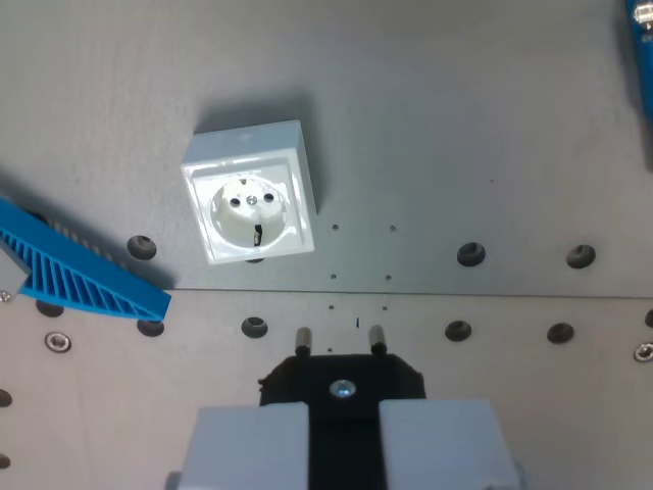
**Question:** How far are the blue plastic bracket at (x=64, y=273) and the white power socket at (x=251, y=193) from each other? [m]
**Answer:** 0.126 metres

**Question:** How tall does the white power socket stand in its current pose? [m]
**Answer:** 0.052 metres

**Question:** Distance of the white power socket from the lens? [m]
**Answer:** 0.339 metres

